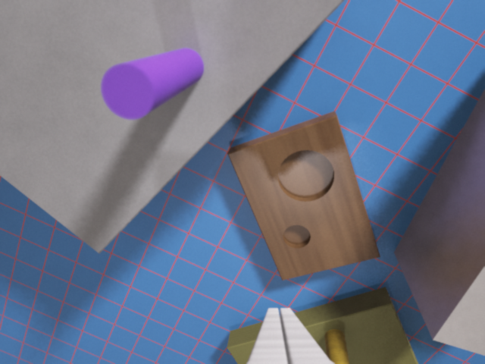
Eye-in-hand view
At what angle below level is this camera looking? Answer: Roughly 65 deg.
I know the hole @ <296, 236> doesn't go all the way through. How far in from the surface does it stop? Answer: Roughly 3 mm.
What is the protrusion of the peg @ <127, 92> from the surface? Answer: Roughly 44 mm.
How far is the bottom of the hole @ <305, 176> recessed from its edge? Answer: Roughly 4 mm.
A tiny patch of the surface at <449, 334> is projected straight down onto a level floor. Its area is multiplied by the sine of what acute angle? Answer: Roughly 90 deg.
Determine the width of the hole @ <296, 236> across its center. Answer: Roughly 14 mm.
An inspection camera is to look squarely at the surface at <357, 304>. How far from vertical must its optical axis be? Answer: Roughly 90 deg.
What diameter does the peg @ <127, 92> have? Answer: Roughly 11 mm.
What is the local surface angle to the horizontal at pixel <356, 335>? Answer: Roughly 0 deg.
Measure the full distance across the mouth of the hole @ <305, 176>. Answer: Roughly 26 mm.
